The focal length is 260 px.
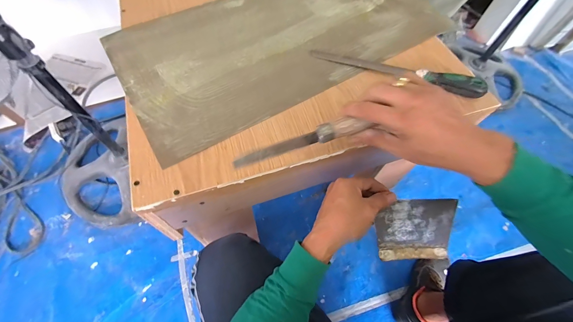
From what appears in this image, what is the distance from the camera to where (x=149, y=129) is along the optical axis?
0.396 meters

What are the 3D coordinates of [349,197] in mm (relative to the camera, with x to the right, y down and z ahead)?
(89, 51, 368)

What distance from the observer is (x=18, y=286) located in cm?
84.0

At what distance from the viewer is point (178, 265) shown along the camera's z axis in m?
0.883

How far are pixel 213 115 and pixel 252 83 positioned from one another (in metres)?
0.092

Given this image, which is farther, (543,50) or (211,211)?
(543,50)

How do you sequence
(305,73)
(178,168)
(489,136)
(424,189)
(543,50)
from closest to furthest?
1. (489,136)
2. (178,168)
3. (305,73)
4. (424,189)
5. (543,50)

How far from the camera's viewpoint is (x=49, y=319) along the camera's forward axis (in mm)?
802

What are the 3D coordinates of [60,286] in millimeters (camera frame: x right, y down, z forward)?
(-739, 410, 850)

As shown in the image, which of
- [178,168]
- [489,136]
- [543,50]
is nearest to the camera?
[489,136]

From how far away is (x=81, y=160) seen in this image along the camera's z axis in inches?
40.75

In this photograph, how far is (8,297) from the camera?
2.708 ft

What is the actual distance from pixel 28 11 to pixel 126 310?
1.425 meters

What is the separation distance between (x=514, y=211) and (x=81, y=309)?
1107 mm

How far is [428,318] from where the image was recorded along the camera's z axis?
28.06 inches

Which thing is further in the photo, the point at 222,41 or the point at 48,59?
the point at 48,59

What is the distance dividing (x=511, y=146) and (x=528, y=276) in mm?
380

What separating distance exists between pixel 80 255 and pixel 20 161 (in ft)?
1.670

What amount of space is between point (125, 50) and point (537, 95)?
1846 millimetres

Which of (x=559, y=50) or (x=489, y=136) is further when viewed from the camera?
(x=559, y=50)

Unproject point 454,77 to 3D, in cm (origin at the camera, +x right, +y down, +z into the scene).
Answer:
(28.7, -14.3, 44.4)

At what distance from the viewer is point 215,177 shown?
14.22 inches

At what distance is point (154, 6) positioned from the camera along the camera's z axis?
0.556 metres
